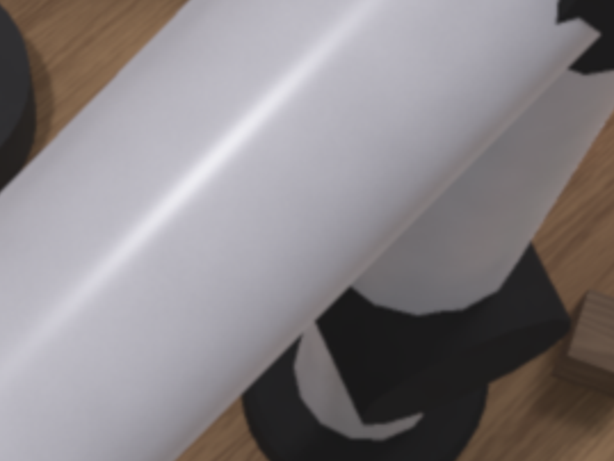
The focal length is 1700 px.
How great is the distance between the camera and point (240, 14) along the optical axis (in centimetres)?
32.9

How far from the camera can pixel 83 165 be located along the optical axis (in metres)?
0.328

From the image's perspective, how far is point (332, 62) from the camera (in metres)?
0.322

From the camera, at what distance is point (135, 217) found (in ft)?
1.052

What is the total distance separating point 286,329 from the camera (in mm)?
339

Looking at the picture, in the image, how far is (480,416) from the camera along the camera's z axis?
29.94 inches
